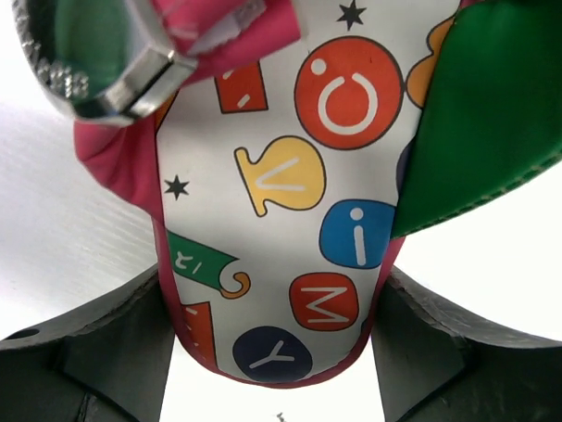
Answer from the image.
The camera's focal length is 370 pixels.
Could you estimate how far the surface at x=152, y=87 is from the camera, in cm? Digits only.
6.1

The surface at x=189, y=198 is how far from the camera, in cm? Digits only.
9.8

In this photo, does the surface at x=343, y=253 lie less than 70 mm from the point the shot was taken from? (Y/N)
N.

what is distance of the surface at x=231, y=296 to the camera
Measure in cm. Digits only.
11.0

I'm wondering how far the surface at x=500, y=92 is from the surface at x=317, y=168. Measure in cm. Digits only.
4.5

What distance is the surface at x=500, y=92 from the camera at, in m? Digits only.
0.079

